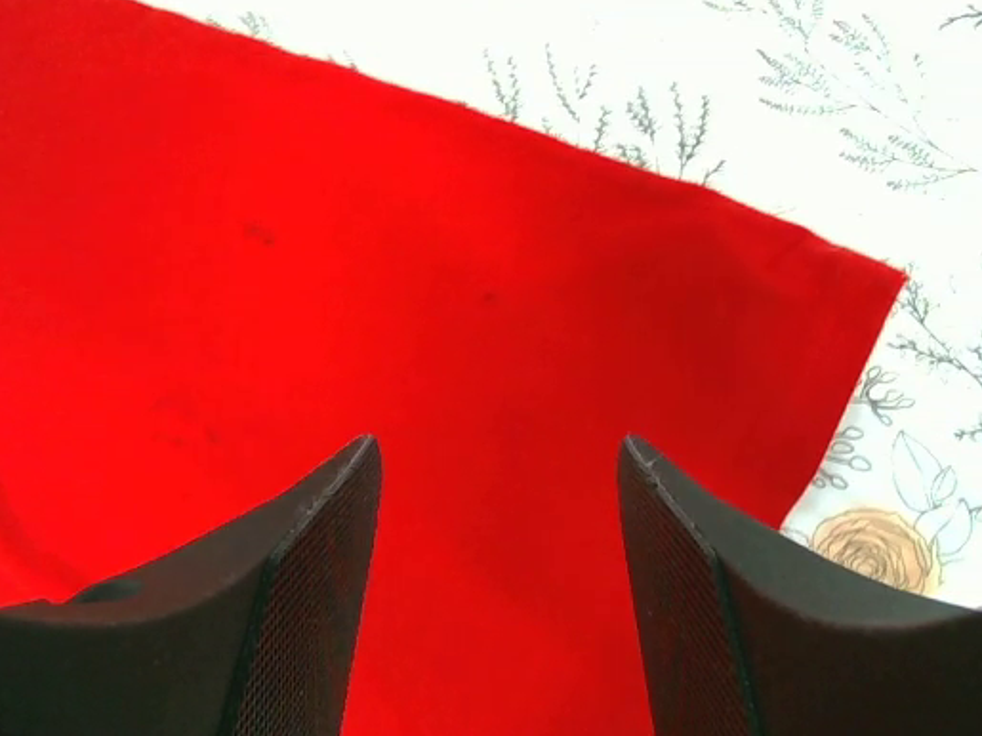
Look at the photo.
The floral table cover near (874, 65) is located 6 inches from the end effector's fingertips.
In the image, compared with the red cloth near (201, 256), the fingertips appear lower.
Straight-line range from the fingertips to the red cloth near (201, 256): 6 inches.
